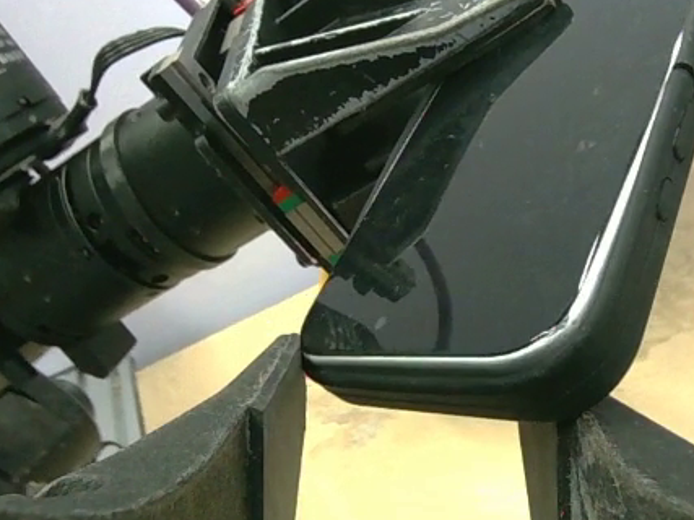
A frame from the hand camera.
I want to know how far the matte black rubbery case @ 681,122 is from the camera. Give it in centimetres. Around 10.8 cm.
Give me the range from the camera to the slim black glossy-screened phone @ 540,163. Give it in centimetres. Around 12.3 cm.
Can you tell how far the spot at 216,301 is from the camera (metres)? Around 0.700 m.
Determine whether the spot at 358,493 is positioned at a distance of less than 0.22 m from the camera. No.
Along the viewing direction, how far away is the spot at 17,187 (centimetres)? Around 24.7 cm.
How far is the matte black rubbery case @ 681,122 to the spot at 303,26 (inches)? Around 5.5 in.
